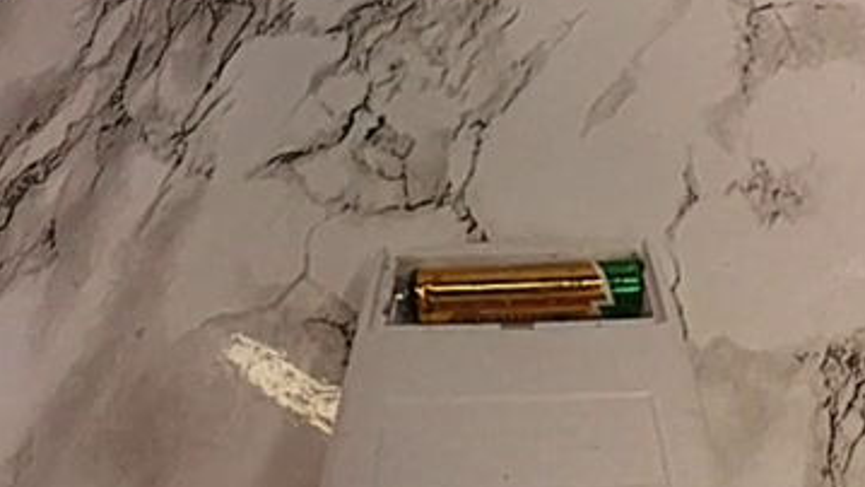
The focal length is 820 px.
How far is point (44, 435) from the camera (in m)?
0.148
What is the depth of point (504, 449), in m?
0.098
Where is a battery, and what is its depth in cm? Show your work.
Pixel: (533, 292)
Edges: (413, 298), (642, 287)
Apparent span = √((642 - 413)² + (298 - 287)²) = 229 px
True span ≈ 4.4 cm
Distance = focal length × true span / apparent span = 820 × 4.4 / 229 = 15.8 cm
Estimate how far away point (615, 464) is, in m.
0.095
